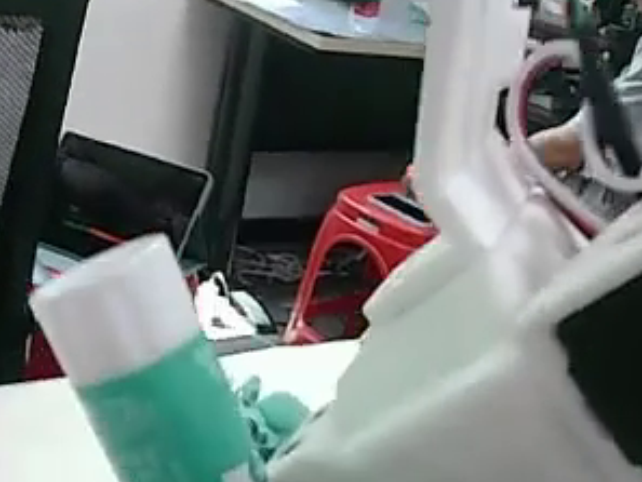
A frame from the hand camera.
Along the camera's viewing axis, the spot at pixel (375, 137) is 2.70 m out.
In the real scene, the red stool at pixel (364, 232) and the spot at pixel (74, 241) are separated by 0.63 m, point to point.
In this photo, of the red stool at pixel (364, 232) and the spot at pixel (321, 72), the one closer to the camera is the red stool at pixel (364, 232).
